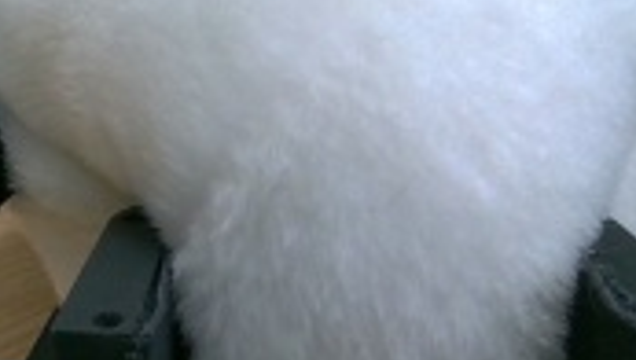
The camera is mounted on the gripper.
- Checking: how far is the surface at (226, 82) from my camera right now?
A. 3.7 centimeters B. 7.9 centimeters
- B
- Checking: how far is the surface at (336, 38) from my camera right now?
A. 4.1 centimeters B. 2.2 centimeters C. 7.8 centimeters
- C
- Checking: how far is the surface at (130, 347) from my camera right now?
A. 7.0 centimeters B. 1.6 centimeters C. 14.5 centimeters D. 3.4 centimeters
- A
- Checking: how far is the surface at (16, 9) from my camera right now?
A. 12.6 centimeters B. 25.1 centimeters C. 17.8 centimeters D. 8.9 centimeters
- D
